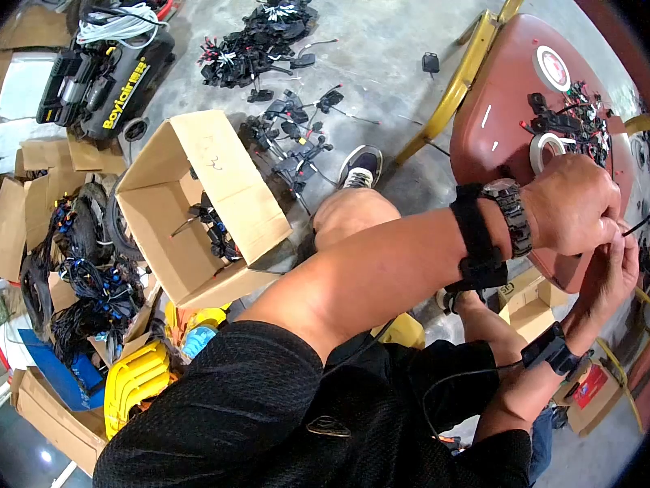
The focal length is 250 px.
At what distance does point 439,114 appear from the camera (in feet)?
1.017

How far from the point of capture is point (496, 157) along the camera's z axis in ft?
0.753

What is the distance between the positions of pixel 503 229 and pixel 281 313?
18.2 centimetres

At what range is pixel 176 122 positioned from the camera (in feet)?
1.475

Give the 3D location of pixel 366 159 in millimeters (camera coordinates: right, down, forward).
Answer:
(112, -227, 637)

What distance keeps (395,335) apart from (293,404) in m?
0.406

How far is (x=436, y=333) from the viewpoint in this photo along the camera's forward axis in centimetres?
82.5

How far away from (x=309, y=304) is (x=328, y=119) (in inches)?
24.56

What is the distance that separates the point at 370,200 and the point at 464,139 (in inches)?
5.78

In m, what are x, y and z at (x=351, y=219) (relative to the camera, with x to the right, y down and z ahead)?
(0.028, -0.026, 0.264)

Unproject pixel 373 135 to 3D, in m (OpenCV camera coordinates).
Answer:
(0.145, -0.317, 0.674)

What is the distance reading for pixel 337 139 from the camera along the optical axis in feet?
2.253

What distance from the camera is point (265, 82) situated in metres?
0.659

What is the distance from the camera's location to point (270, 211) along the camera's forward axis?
0.577 meters

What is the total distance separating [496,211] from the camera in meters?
0.159

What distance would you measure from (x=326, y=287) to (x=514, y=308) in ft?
2.967

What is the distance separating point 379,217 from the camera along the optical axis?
0.257 m
